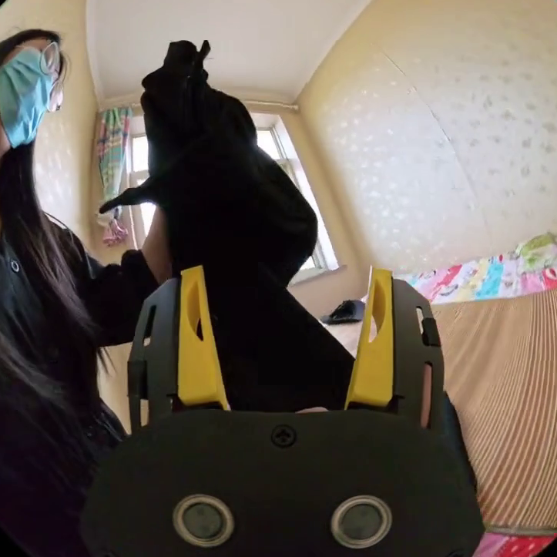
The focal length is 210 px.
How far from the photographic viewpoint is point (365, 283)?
92.09 inches

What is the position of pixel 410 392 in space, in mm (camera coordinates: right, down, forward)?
(43, 38, 57)

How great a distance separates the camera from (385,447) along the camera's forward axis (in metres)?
0.040

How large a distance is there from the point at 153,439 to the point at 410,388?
0.258 ft

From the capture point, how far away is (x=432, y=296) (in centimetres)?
107.1

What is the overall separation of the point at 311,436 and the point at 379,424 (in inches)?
0.72

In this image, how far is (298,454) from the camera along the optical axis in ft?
0.137

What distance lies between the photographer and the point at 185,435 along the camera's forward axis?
0.044m

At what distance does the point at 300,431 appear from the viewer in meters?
0.046

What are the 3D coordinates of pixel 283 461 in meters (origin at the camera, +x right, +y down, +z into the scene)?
(0.001, 0.043, 0.040)

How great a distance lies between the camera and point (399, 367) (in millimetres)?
65

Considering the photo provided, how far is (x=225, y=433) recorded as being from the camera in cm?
4.6

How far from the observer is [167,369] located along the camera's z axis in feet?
0.219

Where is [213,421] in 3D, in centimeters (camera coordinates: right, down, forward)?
(-1.7, 3.7, 4.8)
